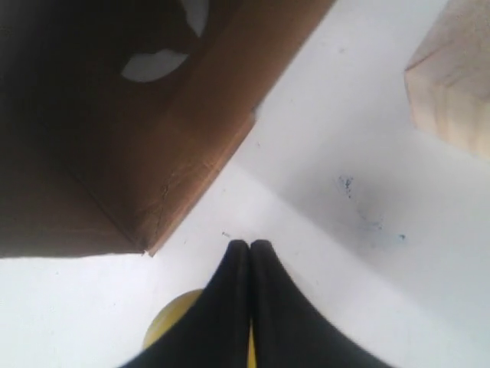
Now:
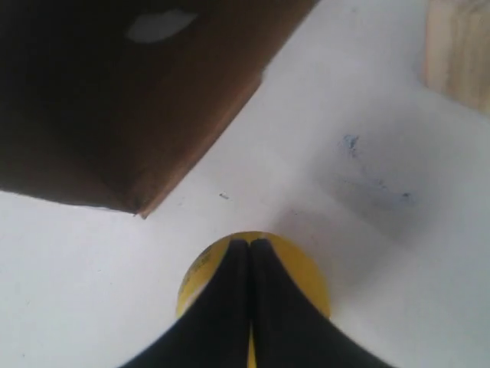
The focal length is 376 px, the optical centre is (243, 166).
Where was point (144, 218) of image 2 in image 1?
[151, 256]
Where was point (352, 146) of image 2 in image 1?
[347, 187]
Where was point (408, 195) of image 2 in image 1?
[404, 237]
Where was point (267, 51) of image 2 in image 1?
[261, 90]
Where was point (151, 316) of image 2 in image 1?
hidden
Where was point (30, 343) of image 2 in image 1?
out of view
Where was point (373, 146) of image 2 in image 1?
[367, 187]
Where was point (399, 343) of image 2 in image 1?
out of view
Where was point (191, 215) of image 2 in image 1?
[196, 253]
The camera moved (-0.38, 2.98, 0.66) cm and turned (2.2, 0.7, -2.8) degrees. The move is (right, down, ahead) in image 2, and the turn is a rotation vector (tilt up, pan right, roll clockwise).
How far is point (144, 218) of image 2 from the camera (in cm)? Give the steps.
In image 1: (151, 256)
Lens distortion: small
Without the rotation = (151, 256) rotated by (-2.2, -0.7, 2.8) degrees = (140, 267)
Parallax in y = 267 - 218 = 49 px
Pixels from centre = 267 - 166 = 101 px
Depth = (focal length * move down - pixels from centre * move ahead) / parallax = (376 * 2.98 - 101 * 0.66) / 49 = (1120.48 - 66.66) / 49 = 1053.82 / 49 = 21.5 cm
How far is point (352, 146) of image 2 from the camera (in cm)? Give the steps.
In image 1: (347, 187)
Lens distortion: small
Without the rotation = (347, 187) rotated by (-2.2, -0.7, 2.8) degrees = (341, 206)
Parallax in y = 206 - 146 = 60 px
Pixels from centre = 206 - 166 = 40 px
Depth = (focal length * move down - pixels from centre * move ahead) / parallax = (376 * 2.98 - 40 * 0.66) / 60 = (1120.48 - 26.4) / 60 = 1094.08 / 60 = 18.2 cm
